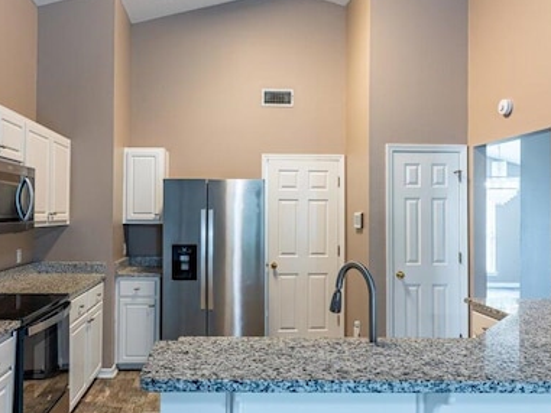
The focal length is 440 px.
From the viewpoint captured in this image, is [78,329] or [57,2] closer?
[78,329]

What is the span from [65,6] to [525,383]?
4.41 m

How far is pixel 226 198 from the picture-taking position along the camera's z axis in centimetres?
400

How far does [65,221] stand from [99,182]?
46 centimetres

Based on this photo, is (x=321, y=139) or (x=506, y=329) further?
(x=321, y=139)

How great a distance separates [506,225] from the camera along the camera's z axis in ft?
27.4

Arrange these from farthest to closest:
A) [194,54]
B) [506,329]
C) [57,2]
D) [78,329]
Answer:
[194,54] > [57,2] > [78,329] > [506,329]

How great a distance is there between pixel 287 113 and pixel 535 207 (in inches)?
103

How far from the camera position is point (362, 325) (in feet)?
14.3

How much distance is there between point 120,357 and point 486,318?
310cm

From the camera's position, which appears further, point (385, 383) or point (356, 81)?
point (356, 81)

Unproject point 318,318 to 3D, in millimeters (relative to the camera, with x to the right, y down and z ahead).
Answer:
(443, 1184, 4659)

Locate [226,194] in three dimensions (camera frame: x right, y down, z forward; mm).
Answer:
(-463, -112, 4002)

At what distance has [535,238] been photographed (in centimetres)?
431

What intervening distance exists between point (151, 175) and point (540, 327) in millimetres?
3474

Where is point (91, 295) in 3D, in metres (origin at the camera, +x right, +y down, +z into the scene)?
(-1.51, 0.73, 3.48)

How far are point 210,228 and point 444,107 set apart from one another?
246cm

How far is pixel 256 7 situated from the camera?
4.86 metres

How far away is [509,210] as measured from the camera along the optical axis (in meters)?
8.33

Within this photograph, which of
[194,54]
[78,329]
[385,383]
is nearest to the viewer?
[385,383]

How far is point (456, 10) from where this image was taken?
426 centimetres

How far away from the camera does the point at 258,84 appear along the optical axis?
15.9ft

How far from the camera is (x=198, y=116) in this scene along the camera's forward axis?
15.6ft
